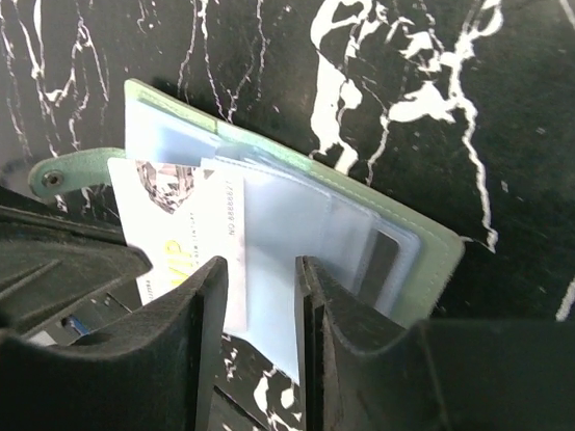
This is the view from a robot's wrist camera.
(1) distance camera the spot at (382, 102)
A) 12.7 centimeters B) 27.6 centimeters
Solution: A
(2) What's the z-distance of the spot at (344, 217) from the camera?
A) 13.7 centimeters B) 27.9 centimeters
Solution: A
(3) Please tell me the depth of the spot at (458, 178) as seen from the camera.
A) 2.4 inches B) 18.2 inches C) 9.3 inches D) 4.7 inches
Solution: D
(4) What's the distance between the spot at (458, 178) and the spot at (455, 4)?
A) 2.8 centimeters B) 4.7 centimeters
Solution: B
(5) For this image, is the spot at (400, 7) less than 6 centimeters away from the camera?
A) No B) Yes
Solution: A
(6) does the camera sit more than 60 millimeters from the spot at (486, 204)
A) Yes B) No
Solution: A
